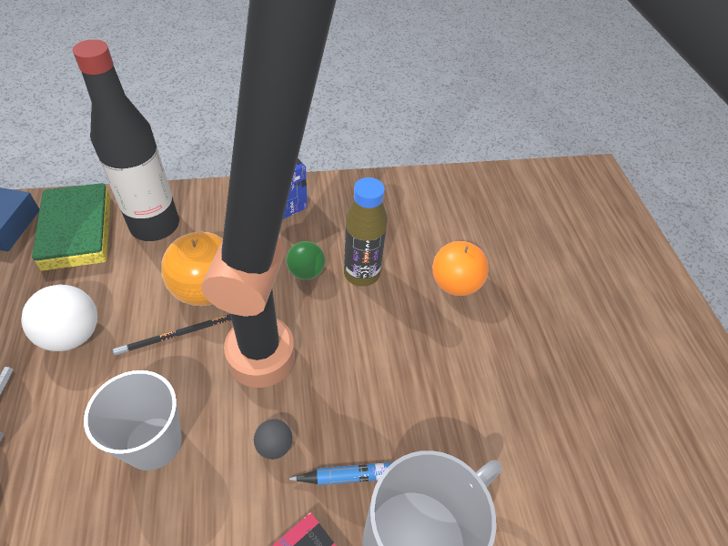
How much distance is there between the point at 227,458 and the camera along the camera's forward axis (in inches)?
19.75

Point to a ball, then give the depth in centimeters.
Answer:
(305, 260), 59.9 centimeters

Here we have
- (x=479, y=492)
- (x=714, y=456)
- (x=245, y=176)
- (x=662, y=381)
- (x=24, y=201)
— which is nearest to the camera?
(x=245, y=176)

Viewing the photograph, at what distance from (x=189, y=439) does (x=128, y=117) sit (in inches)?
12.56

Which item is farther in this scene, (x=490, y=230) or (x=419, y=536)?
(x=490, y=230)

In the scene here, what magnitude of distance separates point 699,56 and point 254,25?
0.198 m

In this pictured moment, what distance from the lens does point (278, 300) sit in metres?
0.612

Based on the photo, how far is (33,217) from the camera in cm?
66.4

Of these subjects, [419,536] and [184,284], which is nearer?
[419,536]

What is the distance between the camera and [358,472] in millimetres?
486

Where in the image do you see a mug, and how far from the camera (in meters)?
(432,503), 0.483 meters

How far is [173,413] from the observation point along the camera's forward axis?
447 millimetres

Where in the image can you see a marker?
[343,474]

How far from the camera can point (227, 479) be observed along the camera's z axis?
49.0cm

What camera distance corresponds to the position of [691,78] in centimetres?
223.7

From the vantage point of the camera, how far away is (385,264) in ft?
2.141

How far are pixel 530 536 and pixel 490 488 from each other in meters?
0.051

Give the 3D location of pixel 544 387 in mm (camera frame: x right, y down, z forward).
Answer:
(188, 119, 564)

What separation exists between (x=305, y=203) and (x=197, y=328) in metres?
0.213

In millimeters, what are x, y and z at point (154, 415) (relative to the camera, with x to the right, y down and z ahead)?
(-198, 135, 513)
